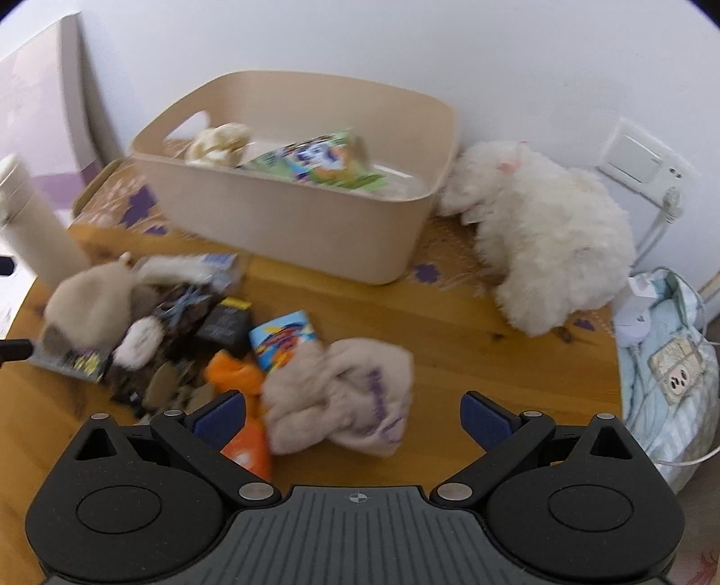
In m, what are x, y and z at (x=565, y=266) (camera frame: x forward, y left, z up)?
(0.168, -0.157, 0.029)

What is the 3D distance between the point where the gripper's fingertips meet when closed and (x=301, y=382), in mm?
53

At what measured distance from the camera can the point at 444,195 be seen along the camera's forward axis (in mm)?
251

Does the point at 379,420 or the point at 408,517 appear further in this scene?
the point at 379,420

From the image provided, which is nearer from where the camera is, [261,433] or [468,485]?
[468,485]

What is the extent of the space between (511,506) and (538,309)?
187 millimetres

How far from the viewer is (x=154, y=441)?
0.065m

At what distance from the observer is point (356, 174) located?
0.245 m

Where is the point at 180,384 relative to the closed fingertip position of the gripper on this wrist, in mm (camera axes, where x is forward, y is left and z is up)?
(34, 129, -21)

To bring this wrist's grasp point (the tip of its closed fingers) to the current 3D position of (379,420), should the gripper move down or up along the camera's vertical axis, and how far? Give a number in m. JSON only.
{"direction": "down", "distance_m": 0.033}

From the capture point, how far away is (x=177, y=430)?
2.73 inches

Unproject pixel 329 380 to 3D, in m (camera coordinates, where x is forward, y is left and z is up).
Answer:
(0.165, 0.018, -0.047)

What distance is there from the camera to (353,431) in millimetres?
158

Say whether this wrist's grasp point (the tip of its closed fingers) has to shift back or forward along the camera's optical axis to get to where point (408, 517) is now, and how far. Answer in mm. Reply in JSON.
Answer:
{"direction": "back", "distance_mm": 84}

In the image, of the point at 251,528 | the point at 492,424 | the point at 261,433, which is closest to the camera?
the point at 251,528

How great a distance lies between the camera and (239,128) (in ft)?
0.673

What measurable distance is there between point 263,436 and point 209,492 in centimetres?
11.6

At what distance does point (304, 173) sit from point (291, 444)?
22.3 centimetres

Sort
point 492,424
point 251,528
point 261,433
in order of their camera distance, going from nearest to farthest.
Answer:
point 251,528
point 492,424
point 261,433

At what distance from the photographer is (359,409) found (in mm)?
159

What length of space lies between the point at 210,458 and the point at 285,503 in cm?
2.7

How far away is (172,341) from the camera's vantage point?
0.170m

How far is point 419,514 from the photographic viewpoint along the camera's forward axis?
46mm

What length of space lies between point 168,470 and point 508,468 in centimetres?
9.0

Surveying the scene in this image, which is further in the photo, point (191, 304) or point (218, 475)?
point (191, 304)

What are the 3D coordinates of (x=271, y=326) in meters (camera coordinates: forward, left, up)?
(0.196, 0.064, -0.017)
